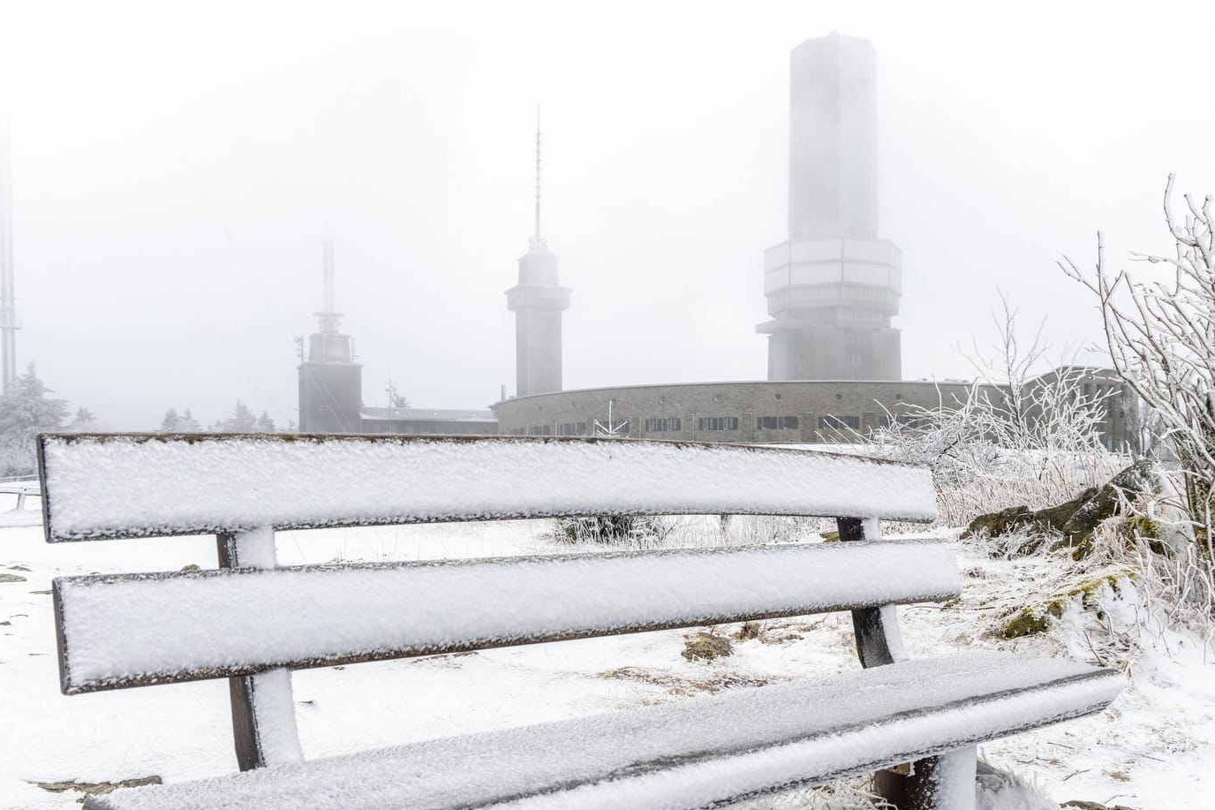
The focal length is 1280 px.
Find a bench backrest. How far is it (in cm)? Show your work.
Pixel: (446, 591)
Endpoints: (53, 537), (934, 543)
Span in the image = sqrt((934 - 53)**2 + (543 - 537)**2) = 881 px
Physical span ~ 147.8 cm
Distance = focal length * physical span / span in the image = 1280 * 147.8 / 881 = 214.7 cm
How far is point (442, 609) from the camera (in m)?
2.154
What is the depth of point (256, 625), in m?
1.956
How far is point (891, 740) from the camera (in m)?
2.078
